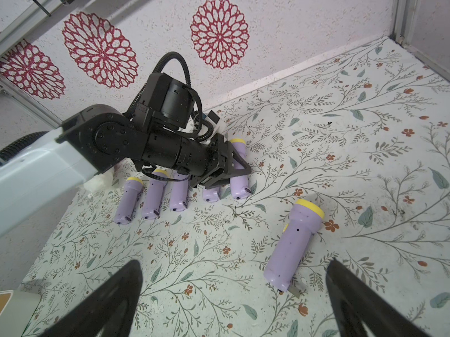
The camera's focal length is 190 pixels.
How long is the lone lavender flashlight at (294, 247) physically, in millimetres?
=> 121 millimetres
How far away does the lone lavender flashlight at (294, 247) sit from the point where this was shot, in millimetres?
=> 264 millimetres
